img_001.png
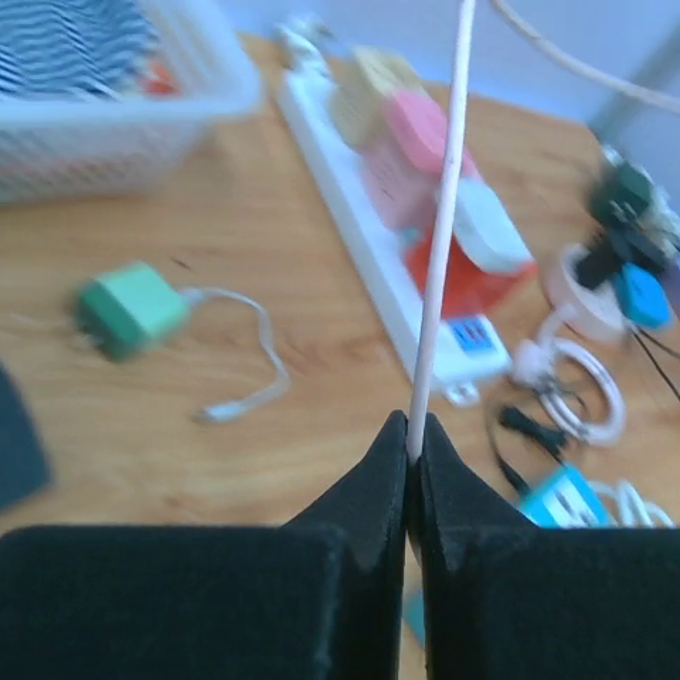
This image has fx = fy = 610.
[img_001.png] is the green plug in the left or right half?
Left.
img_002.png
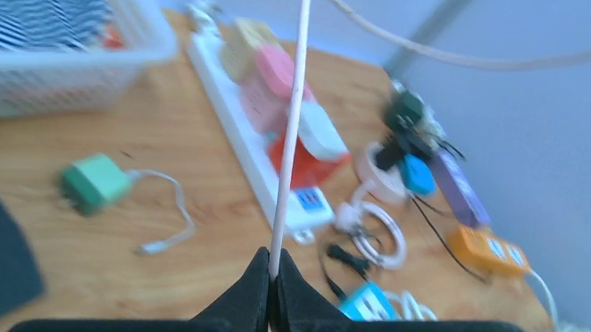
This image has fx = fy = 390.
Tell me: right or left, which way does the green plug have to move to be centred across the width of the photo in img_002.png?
Right.
